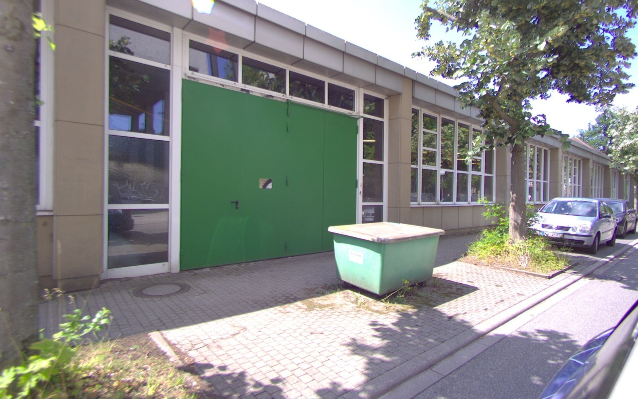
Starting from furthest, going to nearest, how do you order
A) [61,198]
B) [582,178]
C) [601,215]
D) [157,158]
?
[582,178] → [601,215] → [157,158] → [61,198]

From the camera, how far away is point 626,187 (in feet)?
111

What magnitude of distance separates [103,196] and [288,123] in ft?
12.7

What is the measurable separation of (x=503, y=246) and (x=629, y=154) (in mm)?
17557

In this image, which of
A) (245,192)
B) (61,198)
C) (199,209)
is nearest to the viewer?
(61,198)

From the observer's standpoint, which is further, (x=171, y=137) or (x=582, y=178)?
(x=582, y=178)

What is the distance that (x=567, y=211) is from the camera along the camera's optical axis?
9.61 metres

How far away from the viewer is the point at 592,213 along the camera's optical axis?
9.30 m

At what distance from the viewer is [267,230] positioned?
23.3 feet

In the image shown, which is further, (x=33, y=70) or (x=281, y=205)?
(x=281, y=205)

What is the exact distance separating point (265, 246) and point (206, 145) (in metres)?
2.34

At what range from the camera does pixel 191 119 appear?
609cm

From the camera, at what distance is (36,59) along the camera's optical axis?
205 centimetres

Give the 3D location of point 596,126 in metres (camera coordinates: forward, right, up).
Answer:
(66.87, 57.23, 13.49)

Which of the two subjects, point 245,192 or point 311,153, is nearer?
point 245,192

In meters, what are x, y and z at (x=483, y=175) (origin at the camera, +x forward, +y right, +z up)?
(13.80, 7.05, 0.82)

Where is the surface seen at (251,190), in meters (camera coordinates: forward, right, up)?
(6.87, -1.32, 0.11)

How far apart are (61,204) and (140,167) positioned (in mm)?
1333

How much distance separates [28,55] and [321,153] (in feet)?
20.8

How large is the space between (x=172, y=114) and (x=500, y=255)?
7.18 metres

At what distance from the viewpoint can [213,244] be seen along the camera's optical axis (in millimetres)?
6379

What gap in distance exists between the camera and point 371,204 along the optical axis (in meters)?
9.31

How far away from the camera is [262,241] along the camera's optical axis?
7043 millimetres
